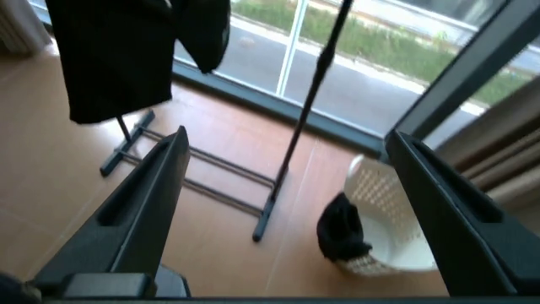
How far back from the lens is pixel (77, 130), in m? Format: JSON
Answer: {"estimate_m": 1.26}
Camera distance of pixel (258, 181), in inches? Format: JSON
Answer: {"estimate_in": 51}
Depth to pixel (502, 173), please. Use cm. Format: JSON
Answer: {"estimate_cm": 105}
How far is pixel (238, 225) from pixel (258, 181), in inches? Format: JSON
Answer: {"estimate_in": 9}
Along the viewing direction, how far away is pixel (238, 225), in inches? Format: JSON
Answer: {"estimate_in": 46}
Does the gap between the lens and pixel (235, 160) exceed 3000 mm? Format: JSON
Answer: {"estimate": false}
